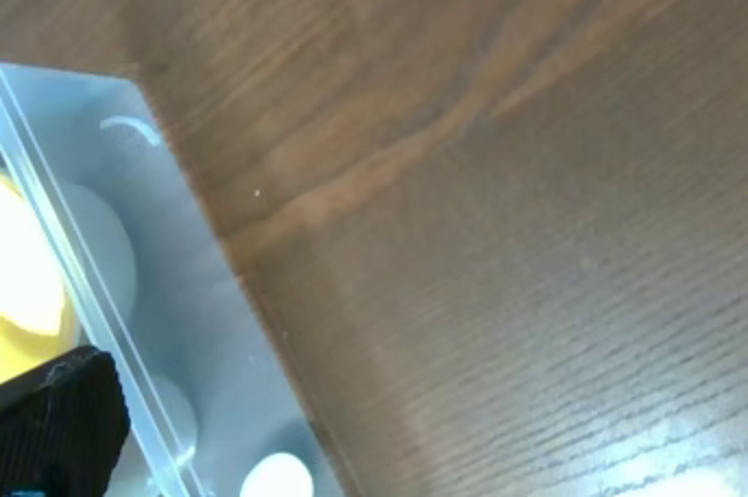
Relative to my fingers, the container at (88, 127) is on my left.
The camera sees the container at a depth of 35.2 cm.
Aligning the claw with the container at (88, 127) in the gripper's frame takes 18.3 cm left and 6.2 cm down.
